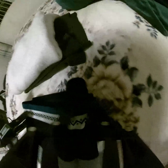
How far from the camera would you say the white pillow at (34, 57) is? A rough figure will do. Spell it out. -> Fifteen centimetres.
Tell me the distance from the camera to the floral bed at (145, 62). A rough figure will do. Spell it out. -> Twelve centimetres.
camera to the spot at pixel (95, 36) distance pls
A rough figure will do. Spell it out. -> Seventeen centimetres.
